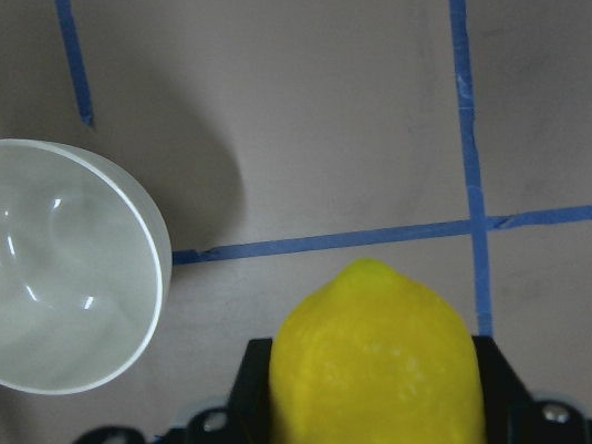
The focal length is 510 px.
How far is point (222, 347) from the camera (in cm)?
36.9
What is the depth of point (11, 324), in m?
0.330
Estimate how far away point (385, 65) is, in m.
0.320
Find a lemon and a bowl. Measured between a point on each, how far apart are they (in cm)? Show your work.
Lemon: pixel (374, 365), depth: about 12.1 cm
Bowl: pixel (74, 249), depth: about 36.1 cm
Offset across the image: about 19.0 cm
Depth offset = 36.1 - 12.1 = 24.0 cm
Distance = sqrt(offset across the image^2 + depth offset^2) = sqrt(19.0^2 + 24.0^2) = 30.6 cm
